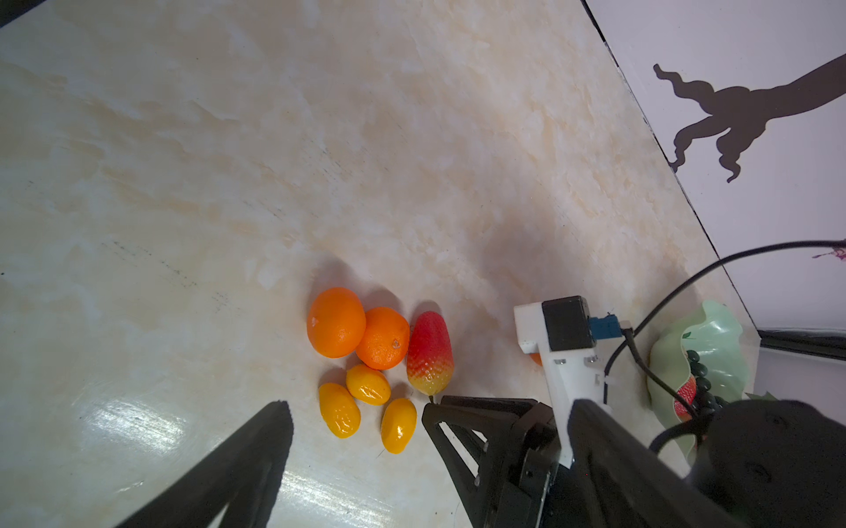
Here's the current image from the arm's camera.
### If this photo were printed on thin paper and viewed from the front, which side would the fruit bowl located at (706, 332) be on, left or right?
right

### Turned upside down by a half turn, would the image show the fruit bowl located at (706, 332) in its right half?
no

